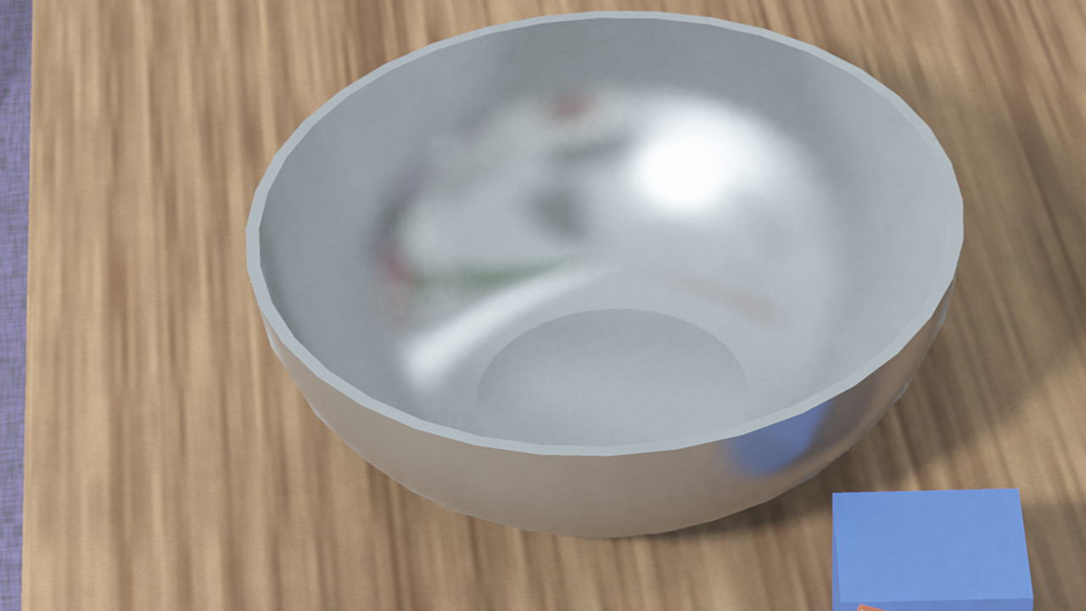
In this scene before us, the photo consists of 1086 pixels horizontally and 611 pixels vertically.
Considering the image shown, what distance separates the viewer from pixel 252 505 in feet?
2.509

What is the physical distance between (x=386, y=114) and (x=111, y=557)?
12.9cm

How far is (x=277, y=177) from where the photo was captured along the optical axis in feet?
2.512

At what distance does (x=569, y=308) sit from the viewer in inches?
31.79

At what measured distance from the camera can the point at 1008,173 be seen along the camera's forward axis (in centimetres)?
84.7

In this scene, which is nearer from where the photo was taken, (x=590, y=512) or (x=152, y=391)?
(x=590, y=512)

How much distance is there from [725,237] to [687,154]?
2.3cm

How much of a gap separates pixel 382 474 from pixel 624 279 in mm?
85

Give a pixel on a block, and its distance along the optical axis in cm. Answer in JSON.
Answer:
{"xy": [930, 551], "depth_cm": 69.4}

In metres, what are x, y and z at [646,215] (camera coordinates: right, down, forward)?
(0.026, -0.022, 0.818)

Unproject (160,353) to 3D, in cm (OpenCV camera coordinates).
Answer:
(-9.4, 1.2, 80.9)

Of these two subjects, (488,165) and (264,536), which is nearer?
(264,536)

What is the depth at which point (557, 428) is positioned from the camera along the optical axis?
77.4 cm

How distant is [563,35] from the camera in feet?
2.656

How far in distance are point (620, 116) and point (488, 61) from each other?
0.120 ft

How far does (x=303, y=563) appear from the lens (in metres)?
0.749

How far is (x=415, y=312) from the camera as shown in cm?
79.7

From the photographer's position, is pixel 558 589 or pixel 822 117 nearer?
pixel 558 589
